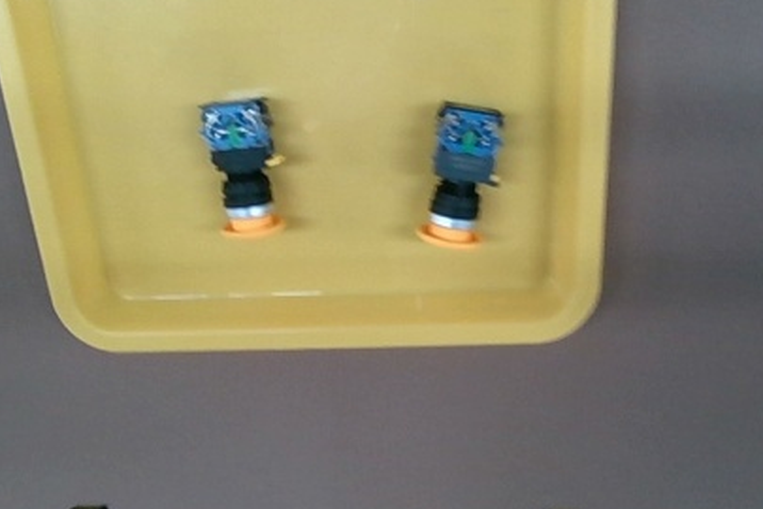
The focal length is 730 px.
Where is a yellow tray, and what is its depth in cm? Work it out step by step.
Pixel: (586, 89)
Edge pixels: (8, 109), (610, 96)
Span in the image = sqrt((610 - 8)**2 + (109 - 96)**2) = 602 px
Physical span ~ 33.4 cm
Distance from the camera = focal length * physical span / span in the image = 730 * 33.4 / 602 = 40.5 cm
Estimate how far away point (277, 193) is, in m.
0.447
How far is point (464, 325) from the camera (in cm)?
44.4
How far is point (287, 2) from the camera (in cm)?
40.7
